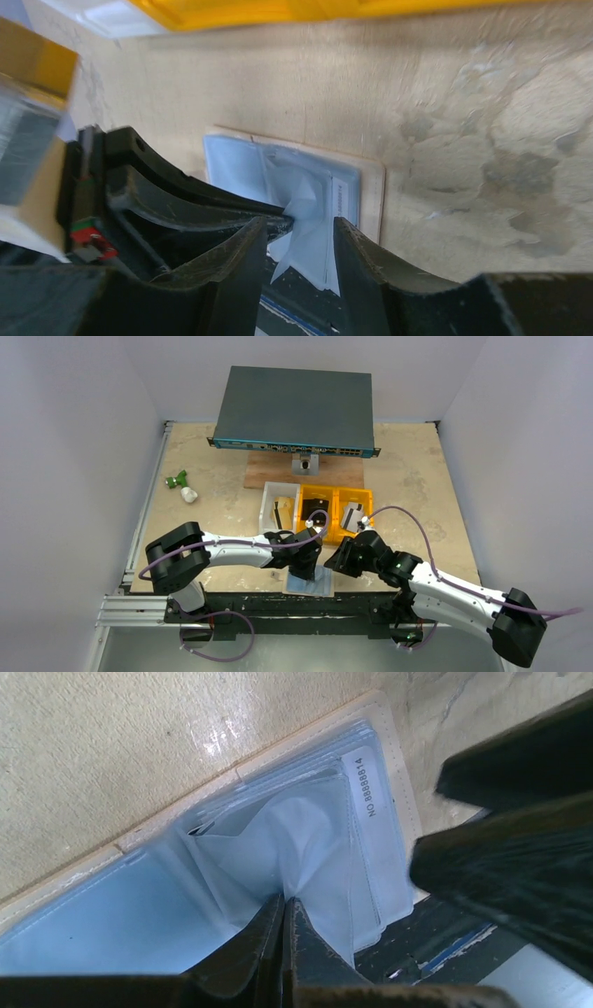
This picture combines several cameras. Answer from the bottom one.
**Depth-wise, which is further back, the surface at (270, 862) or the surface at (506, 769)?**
The surface at (270, 862)

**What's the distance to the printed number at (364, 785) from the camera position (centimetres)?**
About 14.2 centimetres

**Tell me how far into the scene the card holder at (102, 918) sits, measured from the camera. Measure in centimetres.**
About 12.6 centimetres

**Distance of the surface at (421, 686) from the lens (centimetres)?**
About 13.8 centimetres

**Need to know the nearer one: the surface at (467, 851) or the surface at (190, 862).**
The surface at (467, 851)

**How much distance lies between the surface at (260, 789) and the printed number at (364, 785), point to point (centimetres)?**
About 4.1 centimetres

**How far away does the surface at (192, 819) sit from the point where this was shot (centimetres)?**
About 12.3 centimetres

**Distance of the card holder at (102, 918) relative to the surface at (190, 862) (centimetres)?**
About 3.4 centimetres

